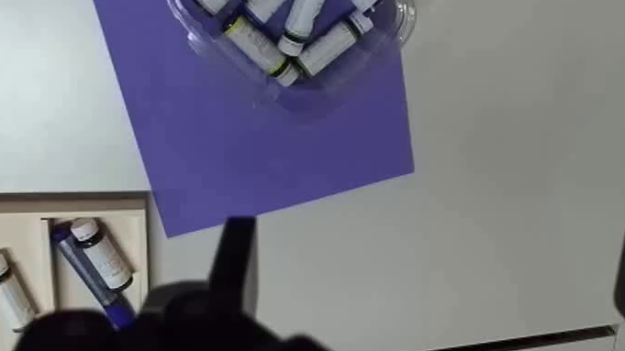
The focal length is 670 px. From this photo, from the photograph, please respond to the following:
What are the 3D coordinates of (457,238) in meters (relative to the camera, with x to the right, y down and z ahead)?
(0.161, 0.070, 0.745)

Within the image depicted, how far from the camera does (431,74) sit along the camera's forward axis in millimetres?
658

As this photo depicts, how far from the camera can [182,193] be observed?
65.0 centimetres

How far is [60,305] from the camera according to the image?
26.18 inches

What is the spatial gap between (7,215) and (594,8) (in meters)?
0.593

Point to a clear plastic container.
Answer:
(399,11)

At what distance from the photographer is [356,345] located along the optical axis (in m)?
0.775

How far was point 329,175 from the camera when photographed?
677mm

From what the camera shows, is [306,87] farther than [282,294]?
No

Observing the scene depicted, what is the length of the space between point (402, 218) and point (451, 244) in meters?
0.071

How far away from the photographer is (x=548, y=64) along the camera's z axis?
68.2cm

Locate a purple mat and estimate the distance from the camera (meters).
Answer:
(266, 149), 0.650 meters

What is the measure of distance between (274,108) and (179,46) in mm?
105

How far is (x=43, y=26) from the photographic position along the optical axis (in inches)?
22.14

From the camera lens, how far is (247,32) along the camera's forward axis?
0.573 m

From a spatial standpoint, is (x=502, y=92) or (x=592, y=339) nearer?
(x=502, y=92)

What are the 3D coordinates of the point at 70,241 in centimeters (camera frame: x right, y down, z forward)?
(-22.5, 6.1, 62.7)

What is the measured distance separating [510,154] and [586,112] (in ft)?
0.305

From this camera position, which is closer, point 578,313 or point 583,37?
point 583,37
